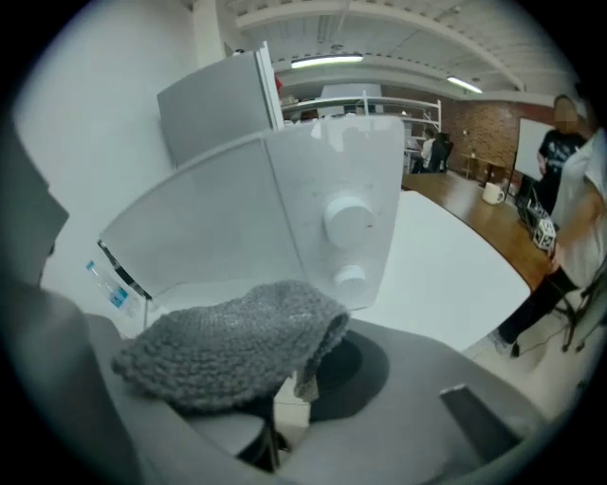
Operator: I'd like to know which is nearer the camera: pixel (399, 230) or pixel (405, 180).
A: pixel (399, 230) B: pixel (405, 180)
Robot: A
Operator: Kindly provide the distance between pixel (405, 180) and pixel (411, 237).
A: 70.8 centimeters B: 104.5 centimeters
Robot: A
Operator: please estimate depth for pixel (410, 155)
A: 233.0 centimeters B: 494.2 centimeters
Robot: A
